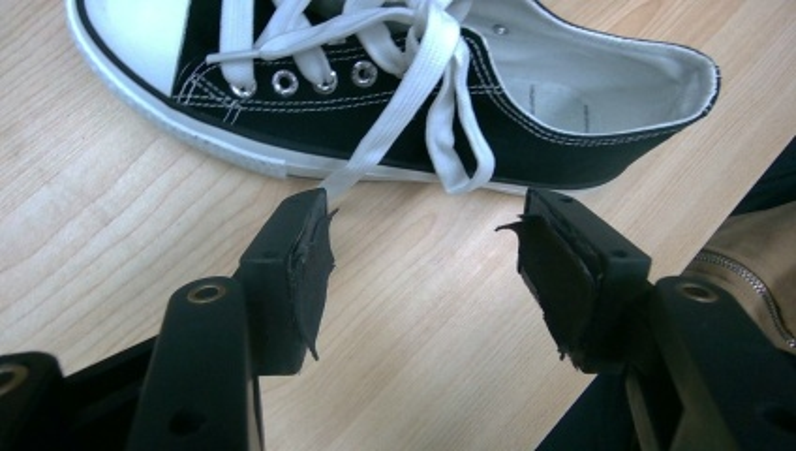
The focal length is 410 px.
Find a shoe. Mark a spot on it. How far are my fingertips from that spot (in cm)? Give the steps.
Where the fingertips would meet: at (416, 208), depth ≈ 10.8 cm
Shoe: at (344, 98), depth ≈ 16.0 cm
Forward = object depth − fingertip depth = 16.0 − 10.8 = 5.2 cm
Right of the fingertips ≈ -2.6 cm
Down from the fingertips ≈ -4.5 cm
Total distance = √(forward² + right² + down²) = √(5.2² + (-2.6)² + (-4.5)²) = 7.4 cm
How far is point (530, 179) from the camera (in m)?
0.186
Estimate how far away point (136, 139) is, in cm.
18.7
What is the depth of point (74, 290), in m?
0.180
